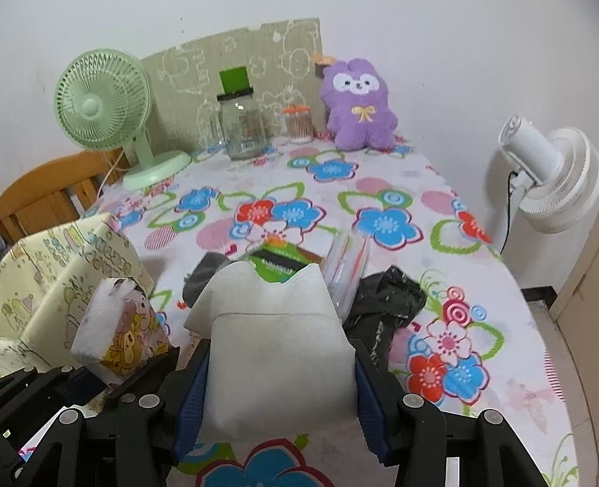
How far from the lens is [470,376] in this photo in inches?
6.40

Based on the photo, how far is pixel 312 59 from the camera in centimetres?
53.5

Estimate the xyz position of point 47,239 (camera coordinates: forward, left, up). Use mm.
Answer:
(227, 283, 14)

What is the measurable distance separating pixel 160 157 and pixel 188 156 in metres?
0.083

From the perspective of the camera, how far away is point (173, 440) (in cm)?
5.7

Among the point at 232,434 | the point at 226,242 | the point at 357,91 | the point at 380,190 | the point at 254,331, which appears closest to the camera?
the point at 232,434

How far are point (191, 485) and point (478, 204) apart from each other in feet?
2.936

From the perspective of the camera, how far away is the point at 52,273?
253 millimetres

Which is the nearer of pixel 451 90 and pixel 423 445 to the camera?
pixel 423 445

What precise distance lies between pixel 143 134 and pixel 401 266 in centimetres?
57.2

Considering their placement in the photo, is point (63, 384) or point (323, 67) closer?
point (63, 384)

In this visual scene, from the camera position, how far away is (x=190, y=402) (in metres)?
0.074

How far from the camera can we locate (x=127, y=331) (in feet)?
0.362

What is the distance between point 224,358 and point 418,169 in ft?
1.424

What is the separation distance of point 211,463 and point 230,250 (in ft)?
0.727

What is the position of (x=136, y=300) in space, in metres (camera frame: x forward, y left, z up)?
(0.123, 0.082, -0.027)

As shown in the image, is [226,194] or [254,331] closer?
[254,331]

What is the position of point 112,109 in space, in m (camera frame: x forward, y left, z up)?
(0.386, 0.326, 0.253)

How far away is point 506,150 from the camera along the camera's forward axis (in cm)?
50.0

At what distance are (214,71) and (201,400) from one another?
0.672 metres

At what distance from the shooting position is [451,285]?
0.233 meters

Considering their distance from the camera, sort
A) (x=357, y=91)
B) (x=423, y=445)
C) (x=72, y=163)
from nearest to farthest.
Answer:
(x=423, y=445) → (x=357, y=91) → (x=72, y=163)

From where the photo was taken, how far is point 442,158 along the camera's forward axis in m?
0.656
